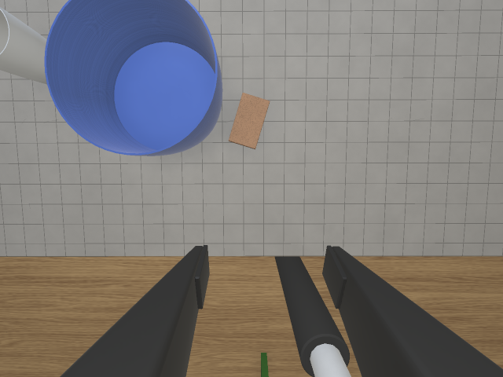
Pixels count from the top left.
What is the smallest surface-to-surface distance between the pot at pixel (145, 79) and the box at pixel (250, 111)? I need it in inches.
1 inch.

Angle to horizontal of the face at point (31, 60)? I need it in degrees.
87°.

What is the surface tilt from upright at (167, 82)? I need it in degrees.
90°.

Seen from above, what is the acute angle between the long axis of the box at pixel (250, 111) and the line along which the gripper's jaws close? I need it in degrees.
74°.

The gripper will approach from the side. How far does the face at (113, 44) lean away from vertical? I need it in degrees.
7°.

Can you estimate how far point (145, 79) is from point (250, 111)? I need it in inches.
7 inches.

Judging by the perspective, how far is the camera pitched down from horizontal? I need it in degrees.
85°.

